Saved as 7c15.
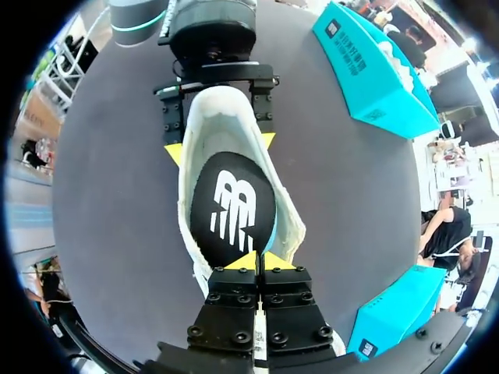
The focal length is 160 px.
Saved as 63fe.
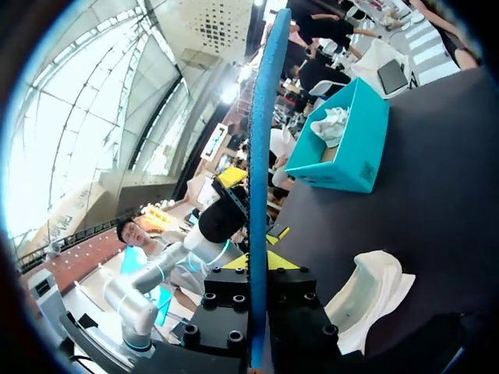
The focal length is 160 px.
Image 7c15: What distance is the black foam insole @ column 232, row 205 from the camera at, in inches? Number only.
4.7
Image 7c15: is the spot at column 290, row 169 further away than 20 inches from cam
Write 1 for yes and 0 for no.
0
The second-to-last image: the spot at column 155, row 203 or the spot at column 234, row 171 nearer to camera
spot at column 234, row 171
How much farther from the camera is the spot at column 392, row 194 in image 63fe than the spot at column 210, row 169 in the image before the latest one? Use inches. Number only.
6.0
